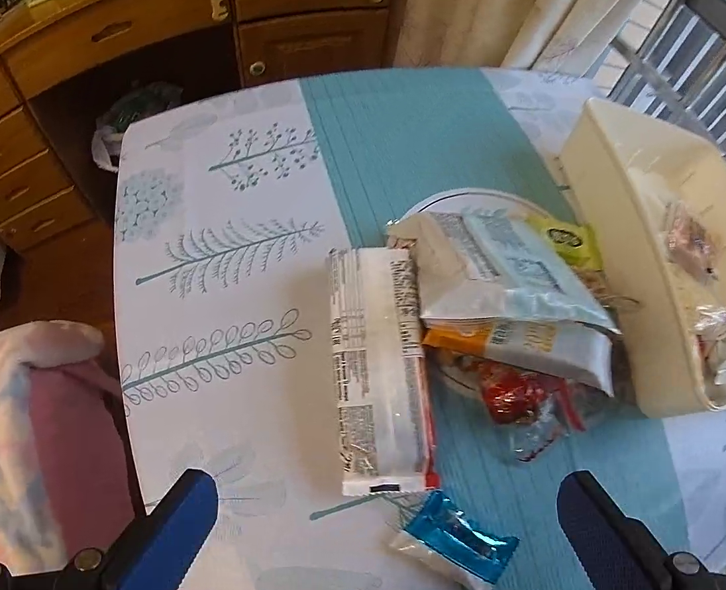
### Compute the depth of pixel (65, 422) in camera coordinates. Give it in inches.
Roughly 16.4 in

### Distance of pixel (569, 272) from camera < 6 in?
No

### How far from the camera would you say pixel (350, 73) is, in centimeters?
Roughly 43.5 cm

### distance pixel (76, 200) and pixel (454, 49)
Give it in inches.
Roughly 39.1 in

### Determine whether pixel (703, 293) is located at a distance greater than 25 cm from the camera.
Yes

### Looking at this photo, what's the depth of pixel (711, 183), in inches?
Roughly 14.7 in

